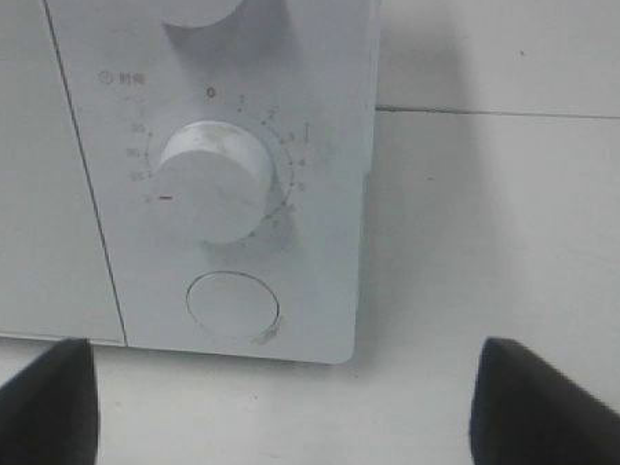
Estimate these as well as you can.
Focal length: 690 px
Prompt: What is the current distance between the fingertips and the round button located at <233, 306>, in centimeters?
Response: Distance is 14.4 centimeters.

